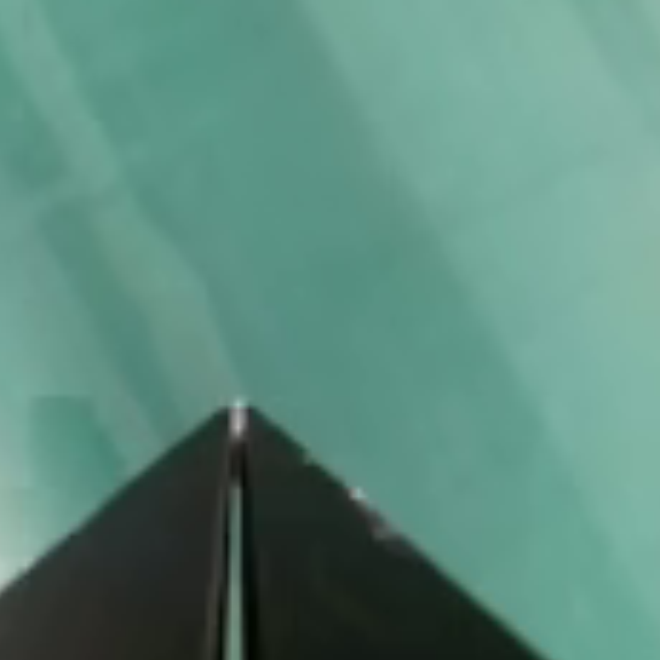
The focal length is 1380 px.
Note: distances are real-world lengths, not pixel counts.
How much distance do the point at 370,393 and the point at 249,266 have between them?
6.0 cm

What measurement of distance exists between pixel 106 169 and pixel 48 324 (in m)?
0.058

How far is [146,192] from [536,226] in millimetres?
138

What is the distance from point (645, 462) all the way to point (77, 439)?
7.71 inches

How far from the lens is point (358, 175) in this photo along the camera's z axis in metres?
0.488

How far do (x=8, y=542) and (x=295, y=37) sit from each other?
203 millimetres

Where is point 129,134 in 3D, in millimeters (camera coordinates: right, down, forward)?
(-71, -69, 483)

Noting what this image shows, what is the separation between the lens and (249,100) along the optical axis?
488mm

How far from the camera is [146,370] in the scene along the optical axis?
47.3cm

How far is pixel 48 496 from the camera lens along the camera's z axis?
467 millimetres

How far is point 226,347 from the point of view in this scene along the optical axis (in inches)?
18.74

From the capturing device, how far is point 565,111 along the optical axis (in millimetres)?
499

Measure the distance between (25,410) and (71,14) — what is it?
0.143 metres

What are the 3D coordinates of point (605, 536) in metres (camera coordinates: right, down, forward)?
(0.094, 0.070, 0.483)

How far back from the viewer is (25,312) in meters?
0.472

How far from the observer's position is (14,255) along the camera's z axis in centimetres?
47.4

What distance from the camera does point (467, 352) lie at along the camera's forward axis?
48.4 cm

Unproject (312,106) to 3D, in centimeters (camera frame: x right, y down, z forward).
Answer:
(-0.6, -8.0, 49.0)
